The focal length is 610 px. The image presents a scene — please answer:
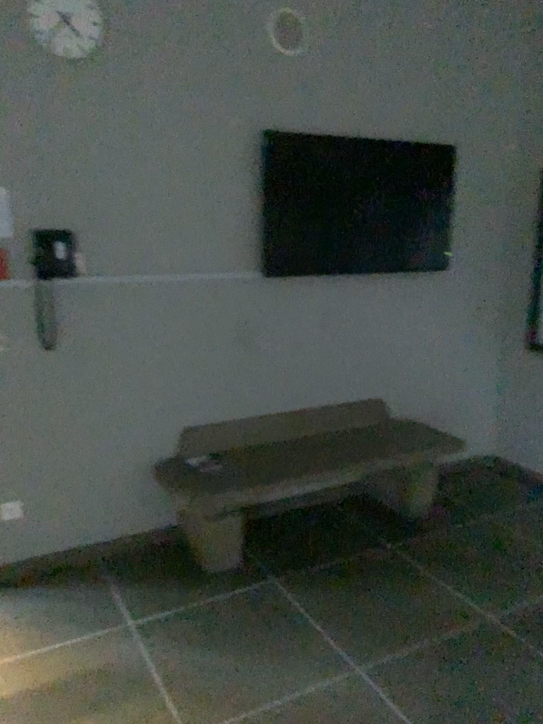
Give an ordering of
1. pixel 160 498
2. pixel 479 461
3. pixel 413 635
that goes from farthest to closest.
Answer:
pixel 479 461 → pixel 160 498 → pixel 413 635

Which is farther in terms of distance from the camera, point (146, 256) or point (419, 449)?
point (419, 449)

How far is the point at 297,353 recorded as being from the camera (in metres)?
3.49

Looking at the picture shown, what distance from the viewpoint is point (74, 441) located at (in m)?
2.99

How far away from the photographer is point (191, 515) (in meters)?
2.93

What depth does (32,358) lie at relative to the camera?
9.26ft

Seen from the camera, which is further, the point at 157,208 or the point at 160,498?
the point at 160,498

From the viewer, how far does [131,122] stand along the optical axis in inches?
111

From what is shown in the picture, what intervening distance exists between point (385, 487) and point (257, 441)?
848 mm

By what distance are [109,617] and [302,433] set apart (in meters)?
1.41

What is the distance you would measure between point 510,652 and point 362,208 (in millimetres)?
2267

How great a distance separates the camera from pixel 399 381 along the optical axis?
3.87 meters

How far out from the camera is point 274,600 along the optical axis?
278 centimetres

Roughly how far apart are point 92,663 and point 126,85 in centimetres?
246

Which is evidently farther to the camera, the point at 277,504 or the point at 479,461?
the point at 479,461

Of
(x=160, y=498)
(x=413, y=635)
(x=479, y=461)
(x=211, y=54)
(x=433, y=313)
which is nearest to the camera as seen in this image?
(x=413, y=635)

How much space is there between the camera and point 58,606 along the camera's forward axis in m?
2.73

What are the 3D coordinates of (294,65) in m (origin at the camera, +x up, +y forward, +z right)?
(1.52, 3.13, 0.12)

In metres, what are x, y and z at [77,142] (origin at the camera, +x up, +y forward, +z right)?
(0.98, 2.73, -0.87)

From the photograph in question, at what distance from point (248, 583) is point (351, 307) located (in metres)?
1.63

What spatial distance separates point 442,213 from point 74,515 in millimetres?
2666

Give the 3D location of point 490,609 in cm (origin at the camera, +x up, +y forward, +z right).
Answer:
(-109, 273, 97)

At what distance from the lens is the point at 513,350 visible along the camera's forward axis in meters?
4.21
